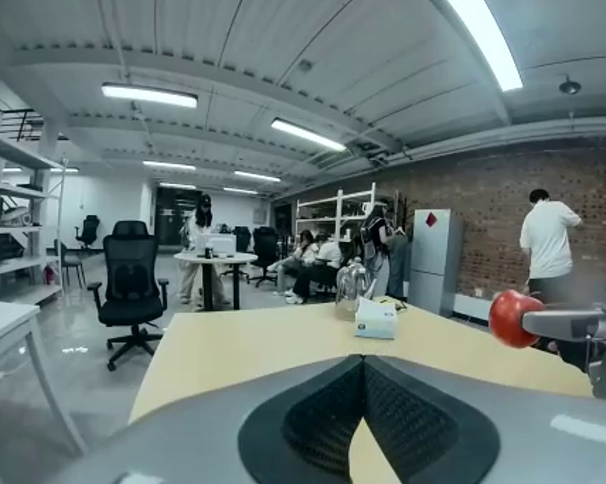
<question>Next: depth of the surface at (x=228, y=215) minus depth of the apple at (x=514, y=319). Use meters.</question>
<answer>The surface at (x=228, y=215) is 5.35 metres farther back.</answer>
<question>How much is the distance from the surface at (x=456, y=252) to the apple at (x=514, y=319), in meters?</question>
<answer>Around 2.77 metres, point to point.</answer>
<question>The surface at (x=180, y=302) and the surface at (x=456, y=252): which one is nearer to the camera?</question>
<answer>The surface at (x=456, y=252) is nearer.</answer>
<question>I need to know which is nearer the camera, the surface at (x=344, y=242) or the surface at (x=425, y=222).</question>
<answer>The surface at (x=425, y=222) is closest.</answer>
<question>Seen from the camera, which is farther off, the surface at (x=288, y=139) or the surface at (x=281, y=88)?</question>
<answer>The surface at (x=288, y=139) is more distant.</answer>
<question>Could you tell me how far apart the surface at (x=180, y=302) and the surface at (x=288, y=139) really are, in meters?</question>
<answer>Roughly 3.22 metres in a straight line.</answer>
